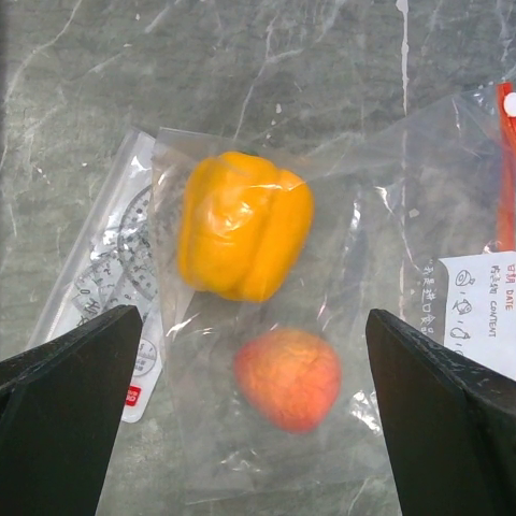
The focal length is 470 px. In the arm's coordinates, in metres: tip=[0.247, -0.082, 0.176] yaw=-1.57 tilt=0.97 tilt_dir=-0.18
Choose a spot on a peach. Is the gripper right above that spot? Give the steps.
Peach: at (286, 362)
Where the gripper would land: (197, 299)
Gap right in the picture: about 0.049 m
Gap up in the picture: about -0.035 m
Picture right, in the arm's axes = (cos(yaw), sin(yaw)) = (cos(-1.57), sin(-1.57)) = (0.001, -1.000)
Picture up, in the arm's axes = (-sin(yaw), cos(yaw)) = (1.000, 0.001)
Move = gap right * picture right + gap up * picture up = 0.049 * (0.001, -1.000) + (-0.035) * (1.000, 0.001) = (-0.035, -0.049) m
Target = tip + move = (0.247, -0.082) + (-0.035, -0.049) = (0.212, -0.131) m
Distance to move = sqrt((-0.035)^2 + (-0.049)^2) = 0.060 m
Lined up (within 0.02 m)? 0.060 >= 0.02, so no
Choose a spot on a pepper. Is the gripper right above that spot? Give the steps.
Pepper: at (247, 198)
Where the gripper would land: (197, 299)
Gap right in the picture: about 0.019 m
Gap up in the picture: about 0.057 m
Picture right, in the arm's axes = (cos(yaw), sin(yaw)) = (cos(-1.57), sin(-1.57)) = (0.001, -1.000)
Picture up, in the arm's axes = (-sin(yaw), cos(yaw)) = (1.000, 0.001)
Move = gap right * picture right + gap up * picture up = 0.019 * (0.001, -1.000) + 0.057 * (1.000, 0.001) = (0.057, -0.019) m
Target = tip + move = (0.247, -0.082) + (0.057, -0.019) = (0.304, -0.101) m
Distance to move = sqrt(0.057^2 + (-0.019)^2) = 0.060 m
Lined up (within 0.02 m)? 0.060 >= 0.02, so no
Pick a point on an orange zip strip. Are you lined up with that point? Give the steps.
Orange zip strip: at (514, 137)
Where the gripper would land: (197, 299)
Gap right in the picture: about 0.203 m
Gap up in the picture: about 0.113 m
Picture right, in the arm's axes = (cos(yaw), sin(yaw)) = (cos(-1.57), sin(-1.57)) = (0.001, -1.000)
Picture up, in the arm's axes = (-sin(yaw), cos(yaw)) = (1.000, 0.001)
Move = gap right * picture right + gap up * picture up = 0.203 * (0.001, -1.000) + 0.113 * (1.000, 0.001) = (0.113, -0.203) m
Target = tip + move = (0.247, -0.082) + (0.113, -0.203) = (0.360, -0.285) m
Distance to move = sqrt(0.113^2 + (-0.203)^2) = 0.232 m
Lined up (within 0.02 m)? 0.232 >= 0.02, so no
